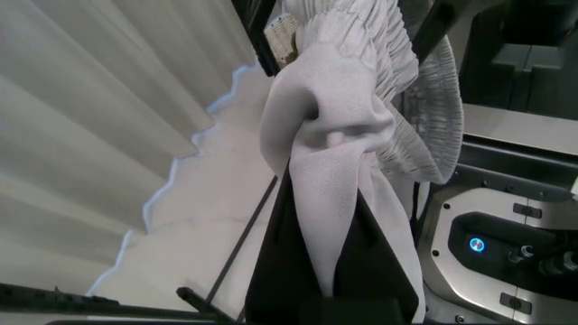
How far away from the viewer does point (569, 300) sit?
269 millimetres

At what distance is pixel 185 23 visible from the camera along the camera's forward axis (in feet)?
4.11

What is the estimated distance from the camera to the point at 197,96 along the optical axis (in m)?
1.39

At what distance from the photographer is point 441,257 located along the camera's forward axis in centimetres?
31.7

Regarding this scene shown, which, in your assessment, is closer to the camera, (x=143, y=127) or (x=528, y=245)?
(x=528, y=245)

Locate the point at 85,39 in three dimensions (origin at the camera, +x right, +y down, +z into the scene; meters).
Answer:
(-0.655, -0.405, 0.944)

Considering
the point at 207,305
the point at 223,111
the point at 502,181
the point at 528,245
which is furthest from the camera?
the point at 223,111

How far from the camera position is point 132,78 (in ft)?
3.60

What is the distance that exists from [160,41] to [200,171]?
56.8 centimetres

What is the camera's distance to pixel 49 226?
99.2 cm

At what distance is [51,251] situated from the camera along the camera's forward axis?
1004mm

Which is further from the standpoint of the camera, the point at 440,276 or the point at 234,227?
the point at 234,227

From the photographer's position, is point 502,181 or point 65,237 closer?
point 502,181

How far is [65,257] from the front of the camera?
1.05 meters

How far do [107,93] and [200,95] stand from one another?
18.05 inches

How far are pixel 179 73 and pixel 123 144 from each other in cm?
38.5

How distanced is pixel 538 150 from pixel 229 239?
98.5 centimetres

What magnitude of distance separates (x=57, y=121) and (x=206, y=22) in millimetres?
750

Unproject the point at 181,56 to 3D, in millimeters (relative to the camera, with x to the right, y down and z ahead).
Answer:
(-458, -466, 1270)

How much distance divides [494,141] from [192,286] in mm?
1054

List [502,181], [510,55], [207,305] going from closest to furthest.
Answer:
[502,181]
[510,55]
[207,305]

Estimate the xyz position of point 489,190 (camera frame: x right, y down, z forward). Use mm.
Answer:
(240, 31, 344)

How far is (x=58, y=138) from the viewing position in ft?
3.13
